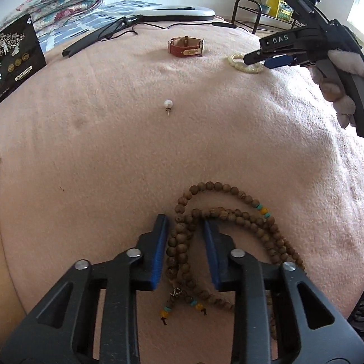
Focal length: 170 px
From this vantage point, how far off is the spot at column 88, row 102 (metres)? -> 0.160 m from the camera.
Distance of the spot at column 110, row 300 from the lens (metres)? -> 0.048 m, roughly.
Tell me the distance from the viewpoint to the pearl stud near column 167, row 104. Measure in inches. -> I'd estimate 6.0 in.
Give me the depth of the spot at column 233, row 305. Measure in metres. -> It's roughly 0.094 m from the lens.
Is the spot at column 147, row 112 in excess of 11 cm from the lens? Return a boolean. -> true
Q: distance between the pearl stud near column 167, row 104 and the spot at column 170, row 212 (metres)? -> I'd say 0.100 m.
